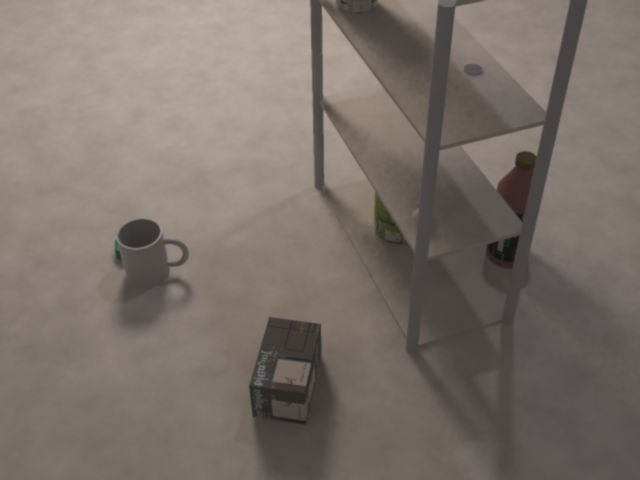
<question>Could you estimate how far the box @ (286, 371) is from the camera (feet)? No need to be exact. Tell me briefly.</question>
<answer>Somewhere near 4 feet.</answer>
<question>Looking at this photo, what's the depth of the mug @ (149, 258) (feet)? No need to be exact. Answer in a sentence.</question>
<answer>It's roughly 4 feet from the lens.</answer>
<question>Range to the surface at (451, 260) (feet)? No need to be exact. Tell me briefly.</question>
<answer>Close to 4 feet.</answer>
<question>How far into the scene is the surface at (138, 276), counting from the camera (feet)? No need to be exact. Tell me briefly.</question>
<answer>4 feet, roughly.</answer>
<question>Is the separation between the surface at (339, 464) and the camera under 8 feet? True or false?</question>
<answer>true</answer>
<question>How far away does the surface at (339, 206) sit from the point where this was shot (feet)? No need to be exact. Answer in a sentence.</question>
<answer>I'd say 5 feet.</answer>
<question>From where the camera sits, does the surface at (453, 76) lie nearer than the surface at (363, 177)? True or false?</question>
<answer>true</answer>
